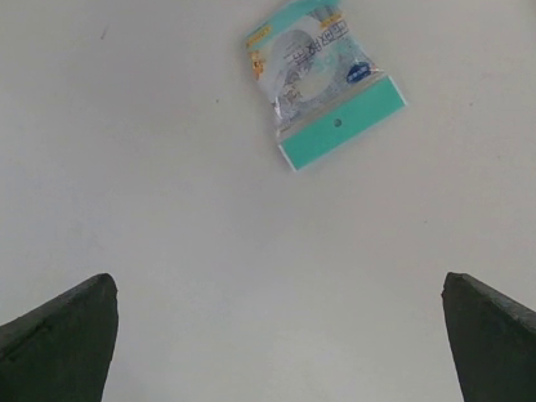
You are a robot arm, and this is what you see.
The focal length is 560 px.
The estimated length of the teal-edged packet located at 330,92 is 8.8 cm.
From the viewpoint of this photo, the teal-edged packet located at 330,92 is 32.8 cm away.
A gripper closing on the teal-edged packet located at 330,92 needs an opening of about 6.1 cm.
